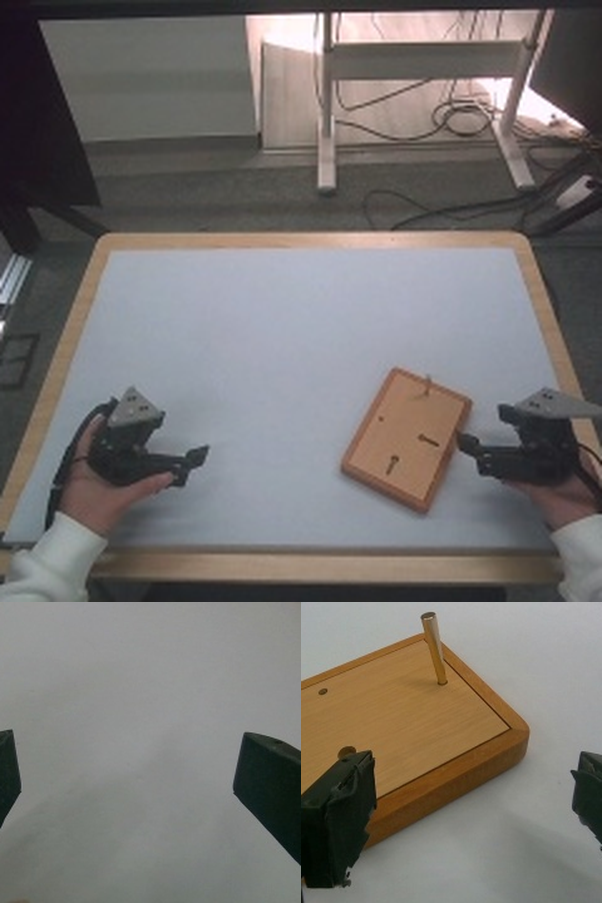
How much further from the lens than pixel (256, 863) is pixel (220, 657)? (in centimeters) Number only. 6.0
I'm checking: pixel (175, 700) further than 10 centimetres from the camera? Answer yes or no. Yes.
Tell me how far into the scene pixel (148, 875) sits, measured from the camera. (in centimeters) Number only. 12.0
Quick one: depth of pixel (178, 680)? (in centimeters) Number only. 17.7
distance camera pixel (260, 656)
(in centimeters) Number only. 20.3
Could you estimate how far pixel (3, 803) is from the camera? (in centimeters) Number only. 8.0
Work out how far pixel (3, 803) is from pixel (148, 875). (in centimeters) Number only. 7.1
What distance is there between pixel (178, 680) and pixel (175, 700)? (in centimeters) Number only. 1.7
